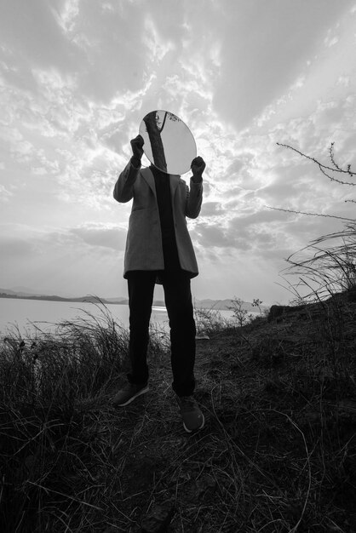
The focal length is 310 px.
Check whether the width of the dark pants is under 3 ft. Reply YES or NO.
YES
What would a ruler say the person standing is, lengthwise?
about 5.3 ft
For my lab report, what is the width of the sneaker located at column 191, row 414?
about 0.3 ft
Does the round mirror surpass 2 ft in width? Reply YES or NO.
NO
